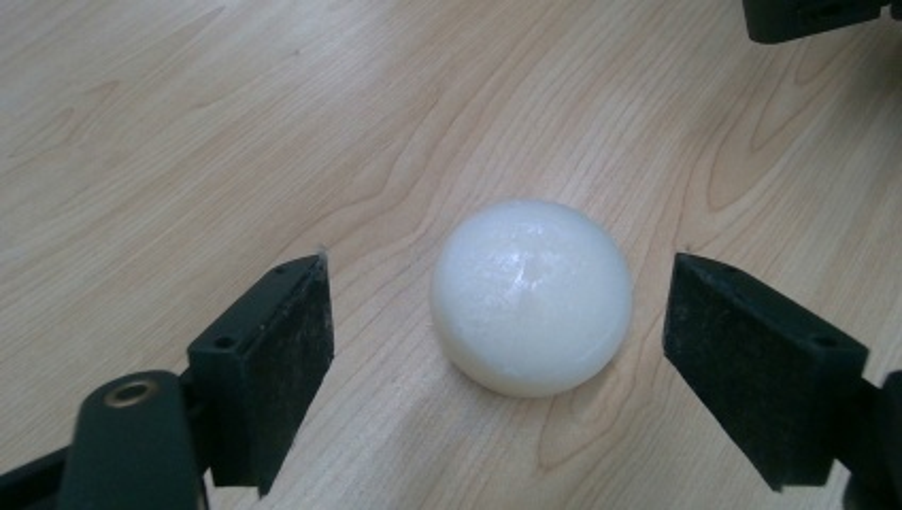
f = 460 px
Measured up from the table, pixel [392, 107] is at 0.0 centimetres.
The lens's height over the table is 17.1 centimetres.
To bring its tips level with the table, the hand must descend 6.4 centimetres.
